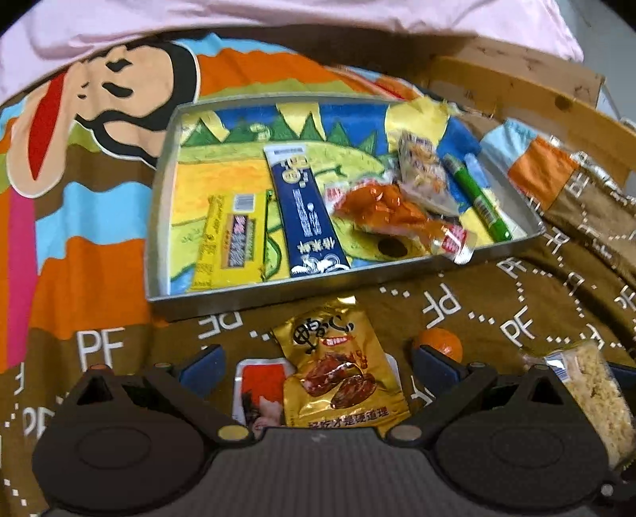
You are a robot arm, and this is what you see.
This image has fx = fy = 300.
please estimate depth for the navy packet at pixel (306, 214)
It's about 24.0 cm away.

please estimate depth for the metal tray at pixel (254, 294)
It's about 18.5 cm away.

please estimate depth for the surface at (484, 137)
It's about 33.3 cm away.

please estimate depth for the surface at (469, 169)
It's about 30.8 cm away.

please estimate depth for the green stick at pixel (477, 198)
It's about 27.8 cm away.

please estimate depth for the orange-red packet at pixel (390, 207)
It's about 22.7 cm away.

